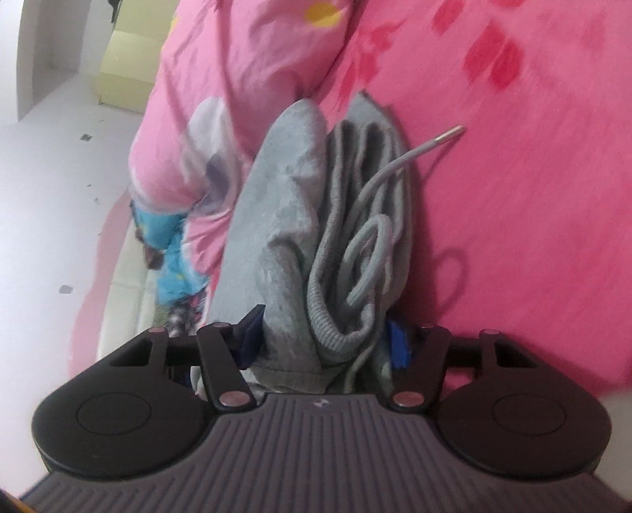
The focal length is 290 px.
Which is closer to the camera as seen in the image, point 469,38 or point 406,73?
point 469,38

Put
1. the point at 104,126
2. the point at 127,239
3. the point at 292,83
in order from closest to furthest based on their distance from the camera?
the point at 292,83 < the point at 127,239 < the point at 104,126

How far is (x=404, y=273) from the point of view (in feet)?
0.46

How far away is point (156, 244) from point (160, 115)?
0.76 meters

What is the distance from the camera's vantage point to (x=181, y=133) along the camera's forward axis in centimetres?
42.3

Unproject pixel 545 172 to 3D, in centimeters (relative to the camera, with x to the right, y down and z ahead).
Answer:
(10.2, -3.3, 10.3)

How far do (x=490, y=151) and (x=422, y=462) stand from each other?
15.0 cm

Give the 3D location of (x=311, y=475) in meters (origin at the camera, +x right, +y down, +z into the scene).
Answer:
(-0.002, 0.037, 0.037)

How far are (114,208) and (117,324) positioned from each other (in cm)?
74.4

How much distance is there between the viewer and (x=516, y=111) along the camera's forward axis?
0.399ft

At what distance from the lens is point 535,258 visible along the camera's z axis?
3.95 inches

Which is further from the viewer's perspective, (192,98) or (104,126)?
(104,126)

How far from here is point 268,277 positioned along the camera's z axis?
0.404 feet

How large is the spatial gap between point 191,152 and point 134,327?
1174 mm

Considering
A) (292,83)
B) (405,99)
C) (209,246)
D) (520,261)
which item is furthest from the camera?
(209,246)

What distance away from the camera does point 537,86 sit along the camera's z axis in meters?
0.11

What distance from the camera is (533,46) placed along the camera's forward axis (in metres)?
0.11

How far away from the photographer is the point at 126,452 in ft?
0.11

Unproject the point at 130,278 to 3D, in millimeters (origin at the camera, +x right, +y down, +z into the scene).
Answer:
(-995, 173, 1313)

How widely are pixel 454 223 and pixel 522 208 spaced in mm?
40

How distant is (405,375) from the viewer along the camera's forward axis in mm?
65

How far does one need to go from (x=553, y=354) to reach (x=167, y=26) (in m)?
2.36

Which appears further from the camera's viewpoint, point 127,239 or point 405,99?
point 127,239
